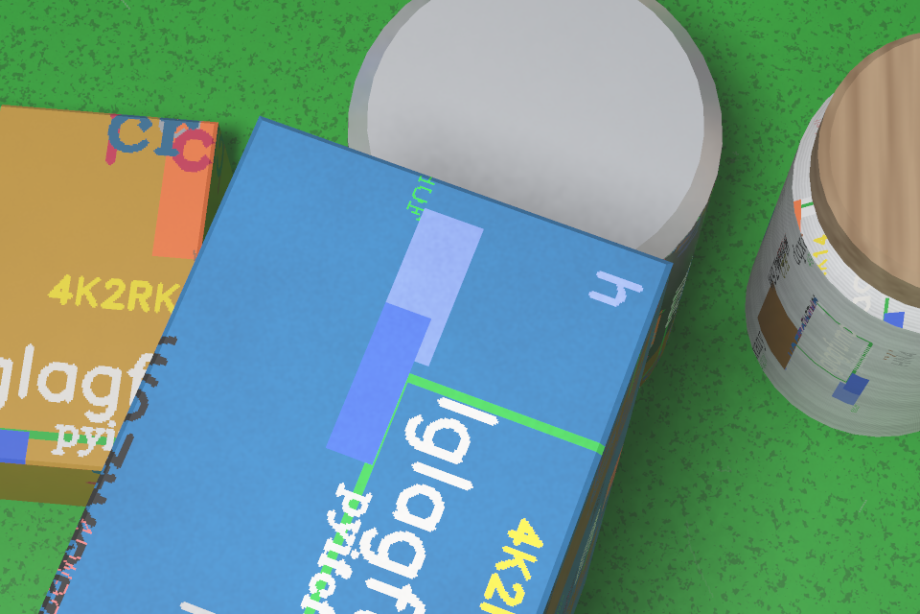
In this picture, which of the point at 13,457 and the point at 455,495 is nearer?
the point at 455,495

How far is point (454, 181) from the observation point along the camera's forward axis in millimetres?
418

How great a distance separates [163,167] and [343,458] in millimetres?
226

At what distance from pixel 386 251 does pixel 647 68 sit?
149 millimetres

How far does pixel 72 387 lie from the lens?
0.48 m

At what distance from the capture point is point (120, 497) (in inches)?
10.99

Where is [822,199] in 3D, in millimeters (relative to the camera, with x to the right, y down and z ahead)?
(72, -21, 427)

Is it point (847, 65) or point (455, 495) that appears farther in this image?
point (847, 65)

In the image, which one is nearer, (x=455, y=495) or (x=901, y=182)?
(x=455, y=495)

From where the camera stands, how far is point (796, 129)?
0.54 metres

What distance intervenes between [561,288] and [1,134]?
243mm

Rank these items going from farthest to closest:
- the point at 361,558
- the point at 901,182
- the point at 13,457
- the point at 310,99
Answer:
the point at 310,99, the point at 13,457, the point at 901,182, the point at 361,558

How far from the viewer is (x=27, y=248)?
0.49m

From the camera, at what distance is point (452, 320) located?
0.29 m

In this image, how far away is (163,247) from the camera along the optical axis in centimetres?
48.8

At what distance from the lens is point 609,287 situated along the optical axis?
0.29m

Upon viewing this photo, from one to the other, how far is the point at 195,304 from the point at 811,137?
0.20 meters

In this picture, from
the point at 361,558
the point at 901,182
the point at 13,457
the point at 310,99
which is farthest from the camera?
the point at 310,99

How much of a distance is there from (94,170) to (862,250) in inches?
7.05

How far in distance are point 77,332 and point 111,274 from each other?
0.01 metres

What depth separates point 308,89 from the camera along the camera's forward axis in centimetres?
54.4

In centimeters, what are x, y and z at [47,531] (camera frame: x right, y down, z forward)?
(-9.7, 5.3, 50.9)

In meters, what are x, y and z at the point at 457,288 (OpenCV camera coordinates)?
(0.000, -0.002, 0.288)
